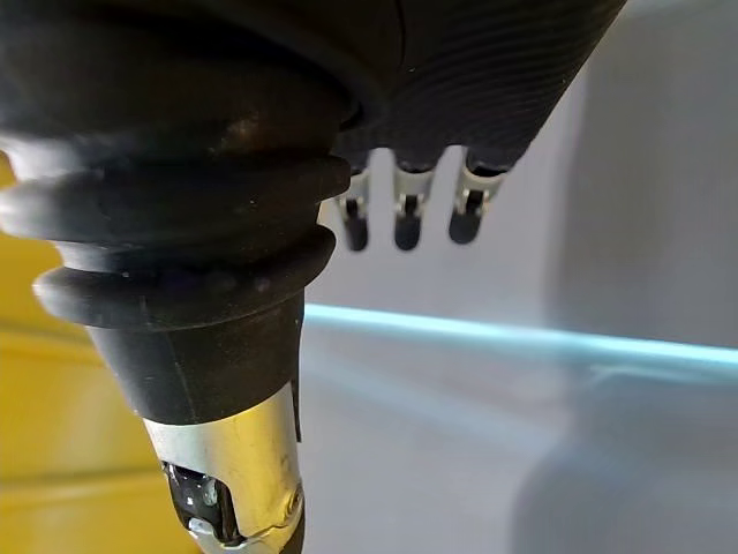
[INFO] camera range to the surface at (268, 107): 6.0 centimeters
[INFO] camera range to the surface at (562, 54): 7.8 centimeters
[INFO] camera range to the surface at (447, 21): 6.3 centimeters
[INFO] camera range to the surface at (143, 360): 8.0 centimeters
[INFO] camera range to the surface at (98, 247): 6.5 centimeters
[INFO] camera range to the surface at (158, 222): 5.7 centimeters
